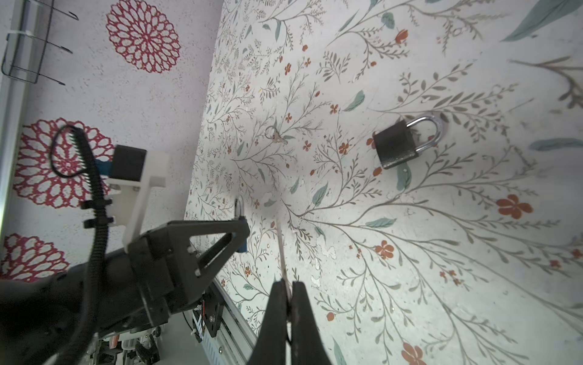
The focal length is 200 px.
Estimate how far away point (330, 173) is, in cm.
23.6
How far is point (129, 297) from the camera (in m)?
0.17
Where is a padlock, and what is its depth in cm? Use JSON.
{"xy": [397, 150], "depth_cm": 17.3}
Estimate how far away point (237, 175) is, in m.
0.41
